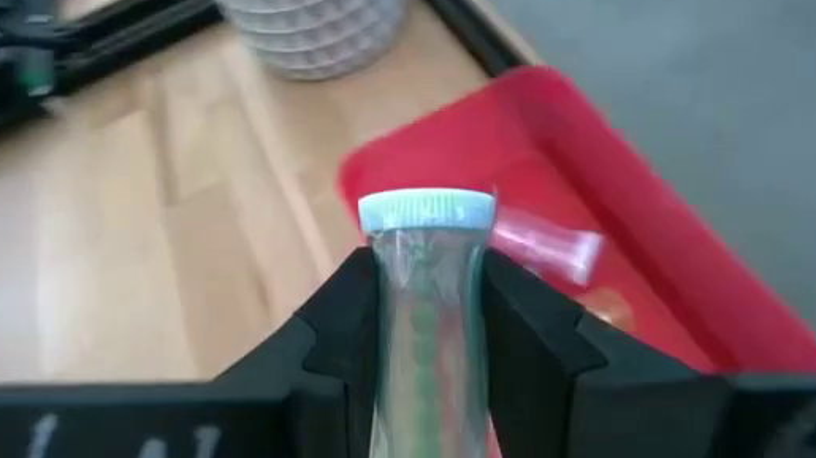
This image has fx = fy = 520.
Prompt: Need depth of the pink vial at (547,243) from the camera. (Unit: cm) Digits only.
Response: 25.1

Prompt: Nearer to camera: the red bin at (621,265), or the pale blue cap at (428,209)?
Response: pale blue cap

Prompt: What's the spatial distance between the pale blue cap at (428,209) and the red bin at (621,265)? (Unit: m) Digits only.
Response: 0.198

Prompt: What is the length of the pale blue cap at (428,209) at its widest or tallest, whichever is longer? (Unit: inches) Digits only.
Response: 1.0

